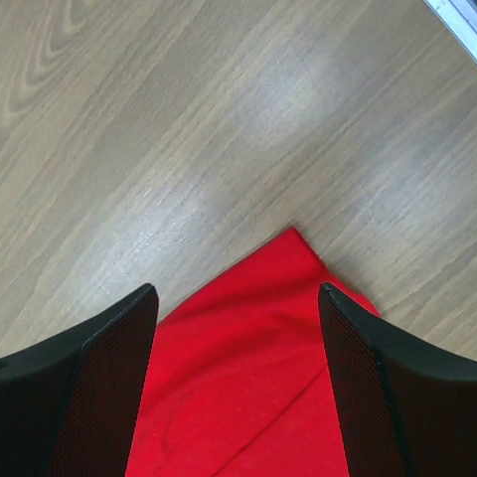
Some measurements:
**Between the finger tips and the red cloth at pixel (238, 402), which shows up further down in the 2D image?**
the red cloth at pixel (238, 402)

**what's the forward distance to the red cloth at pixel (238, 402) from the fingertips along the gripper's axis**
1.7 cm

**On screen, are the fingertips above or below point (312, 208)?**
below

